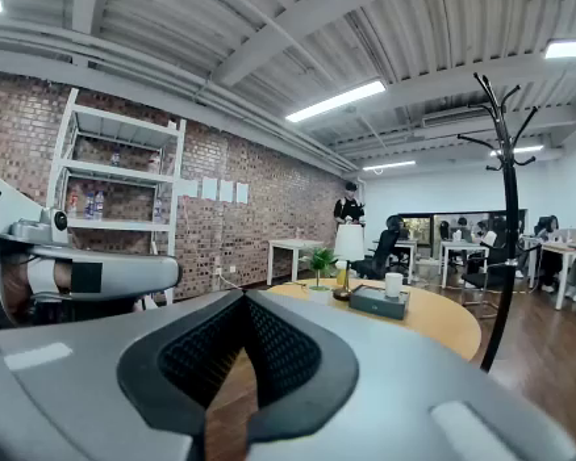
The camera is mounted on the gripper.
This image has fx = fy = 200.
Where along the depth axis is the surface at x=217, y=141, counting from the camera? Round it.
=> Its depth is about 8 feet.
Give me the depth of the surface at x=115, y=153. Round it.
=> I'd say 4 feet.
Of the surface at x=125, y=141 and the surface at x=174, y=297, is the latter farther from the camera? (Y/N)
=> Y.
How far does the surface at x=146, y=238 lie from the point of view of this shot? Round it.
=> About 6 feet.
